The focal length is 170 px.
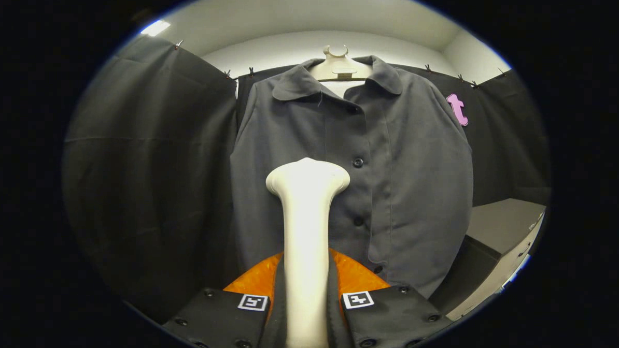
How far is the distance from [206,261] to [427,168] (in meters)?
0.994

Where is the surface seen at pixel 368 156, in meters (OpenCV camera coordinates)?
(0.092, -0.032, 0.252)

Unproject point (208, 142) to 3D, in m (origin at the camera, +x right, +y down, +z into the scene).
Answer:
(-0.557, -0.210, 0.811)

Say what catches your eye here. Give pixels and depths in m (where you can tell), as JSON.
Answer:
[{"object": "pale hanger", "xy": [339, 66]}, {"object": "grey table", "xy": [504, 227]}, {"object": "dark grey buttoned shirt", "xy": [400, 159], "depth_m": 0.246}, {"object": "cream garment steamer", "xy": [307, 221], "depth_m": 0.126}]

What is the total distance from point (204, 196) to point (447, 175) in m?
0.944

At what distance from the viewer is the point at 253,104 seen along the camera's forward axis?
0.302 m

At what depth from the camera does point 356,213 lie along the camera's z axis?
0.246 meters

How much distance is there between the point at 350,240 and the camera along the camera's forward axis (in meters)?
0.242

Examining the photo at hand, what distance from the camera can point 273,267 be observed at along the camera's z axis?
0.335 feet

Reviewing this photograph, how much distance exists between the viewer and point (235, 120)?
1076 millimetres

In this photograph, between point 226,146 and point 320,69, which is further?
point 226,146

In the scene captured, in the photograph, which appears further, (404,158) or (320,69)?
(320,69)

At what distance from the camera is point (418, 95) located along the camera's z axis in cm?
25.6

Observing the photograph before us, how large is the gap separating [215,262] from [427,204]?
39.30 inches

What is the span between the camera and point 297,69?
0.930 feet

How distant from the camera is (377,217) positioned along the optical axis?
0.787 ft

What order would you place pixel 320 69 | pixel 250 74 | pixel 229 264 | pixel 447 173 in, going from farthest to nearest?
pixel 250 74 > pixel 229 264 > pixel 320 69 > pixel 447 173

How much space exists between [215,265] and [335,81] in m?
1.058
